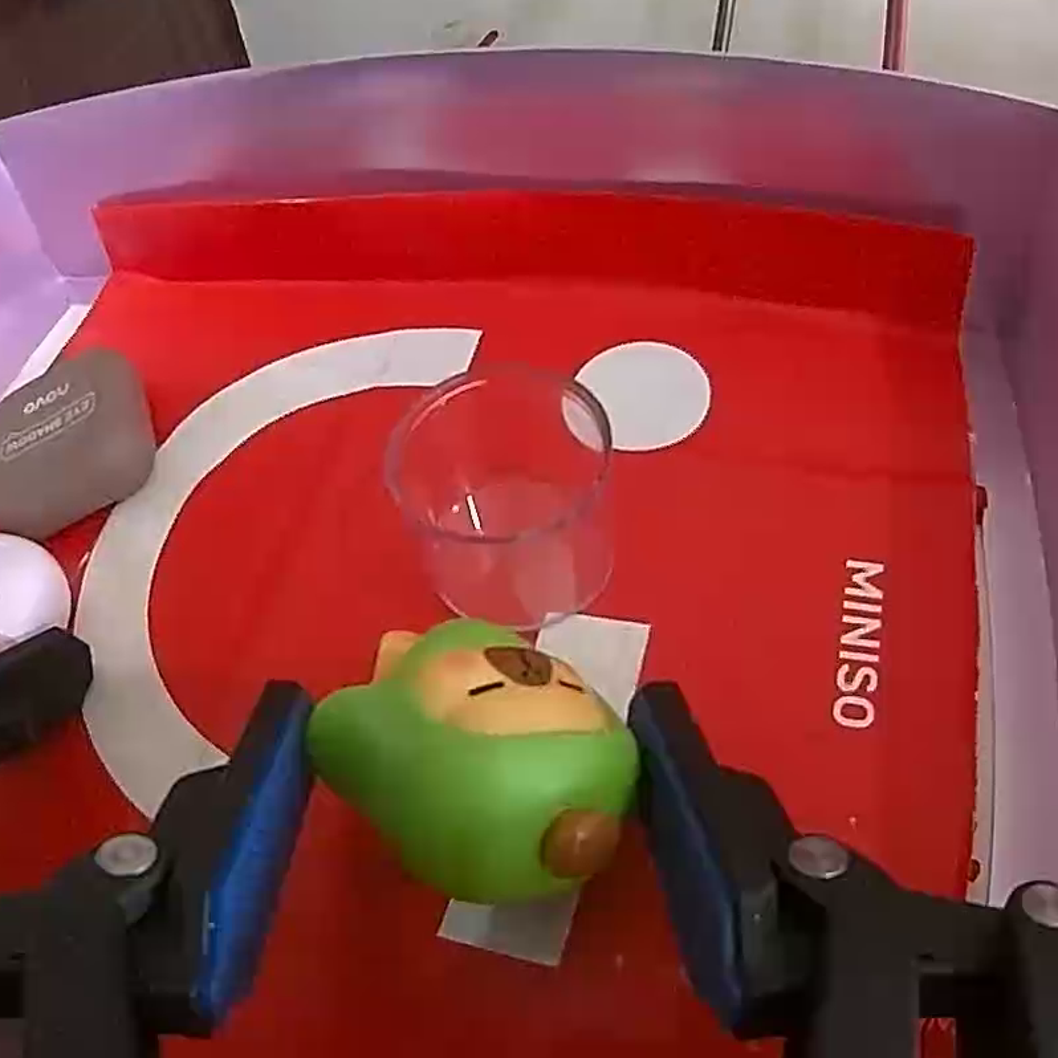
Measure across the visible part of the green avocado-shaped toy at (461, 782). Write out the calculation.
Actual span ≈ 3.4 cm
Edge pixels: (393, 849), (576, 672)
Span in pixels = √((576 - 393)² + (849 - 672)²) = 255 px
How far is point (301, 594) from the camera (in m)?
0.167
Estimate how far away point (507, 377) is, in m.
0.163
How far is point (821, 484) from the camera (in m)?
0.158
